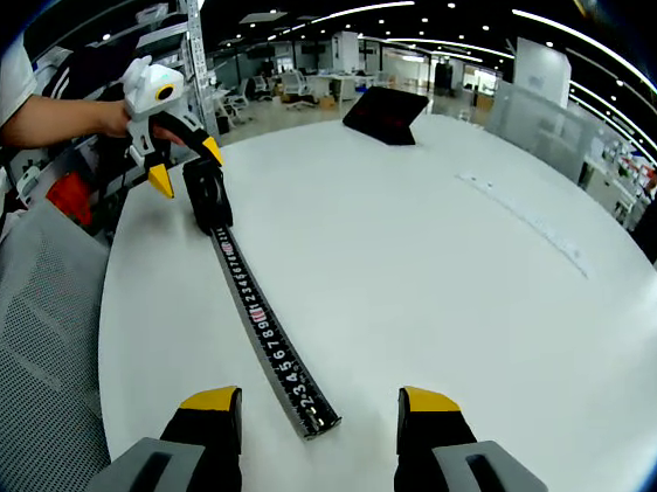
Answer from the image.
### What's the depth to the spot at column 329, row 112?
353.2 centimetres

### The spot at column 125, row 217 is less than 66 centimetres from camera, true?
yes

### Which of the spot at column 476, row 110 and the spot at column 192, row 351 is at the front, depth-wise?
the spot at column 192, row 351

